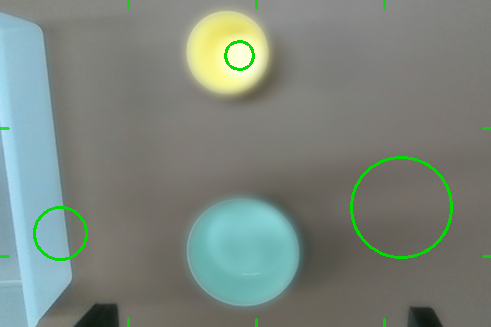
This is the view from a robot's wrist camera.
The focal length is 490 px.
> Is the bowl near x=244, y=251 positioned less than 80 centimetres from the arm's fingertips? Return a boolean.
True
